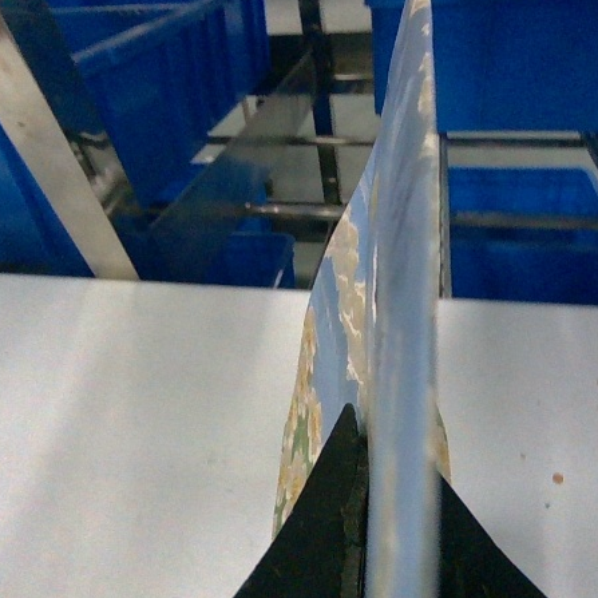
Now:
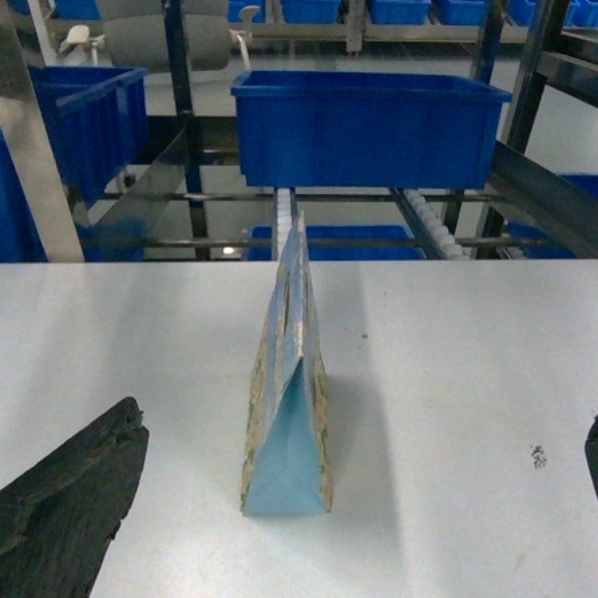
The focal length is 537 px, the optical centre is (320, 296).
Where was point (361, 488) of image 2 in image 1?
out of view
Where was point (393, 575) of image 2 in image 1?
out of view
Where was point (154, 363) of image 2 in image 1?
[199, 486]
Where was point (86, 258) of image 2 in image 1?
[137, 275]
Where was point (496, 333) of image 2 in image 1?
out of view
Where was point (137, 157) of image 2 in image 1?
[255, 87]
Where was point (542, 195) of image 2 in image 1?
out of view
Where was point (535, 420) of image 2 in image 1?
out of view
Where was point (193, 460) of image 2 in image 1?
out of view
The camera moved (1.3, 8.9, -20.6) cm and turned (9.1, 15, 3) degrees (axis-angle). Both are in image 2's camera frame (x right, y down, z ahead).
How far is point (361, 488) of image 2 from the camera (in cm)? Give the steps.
In image 1: out of view, so can't triangulate
Estimated depth ≈ 35.0 cm
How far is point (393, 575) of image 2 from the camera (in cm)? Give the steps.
In image 1: out of view, so can't triangulate
Estimated depth ≈ 30.8 cm
